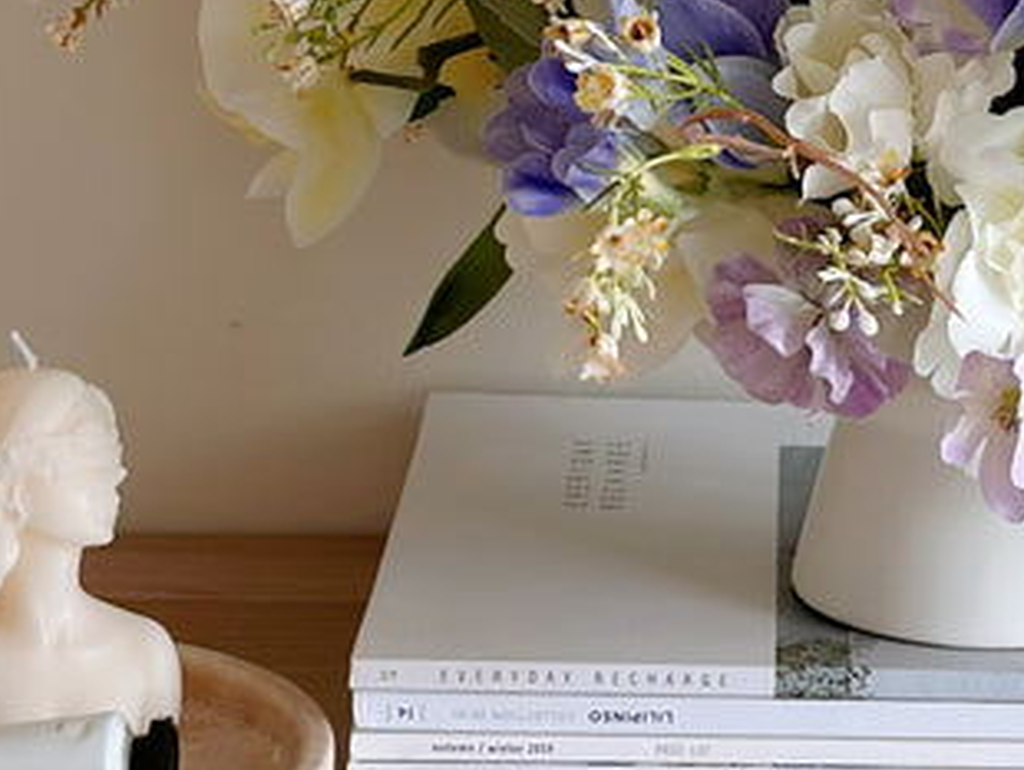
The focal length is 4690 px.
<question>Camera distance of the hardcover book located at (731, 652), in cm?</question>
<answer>Depth: 114.2 cm.</answer>
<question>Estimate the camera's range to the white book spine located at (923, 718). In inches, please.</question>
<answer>That's 44.5 in.</answer>
